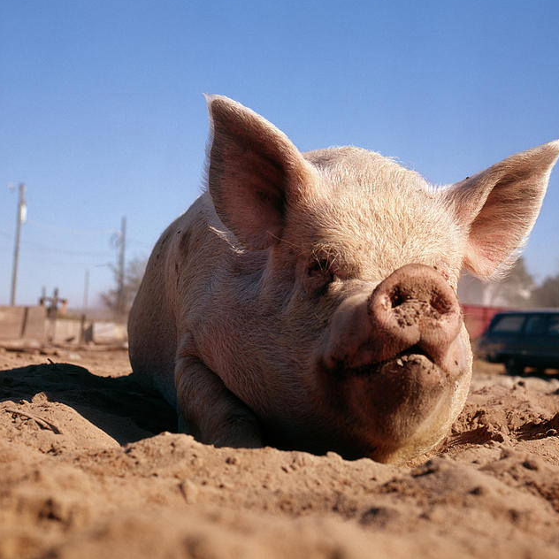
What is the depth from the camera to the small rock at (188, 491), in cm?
202.3
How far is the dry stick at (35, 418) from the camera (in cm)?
328.1
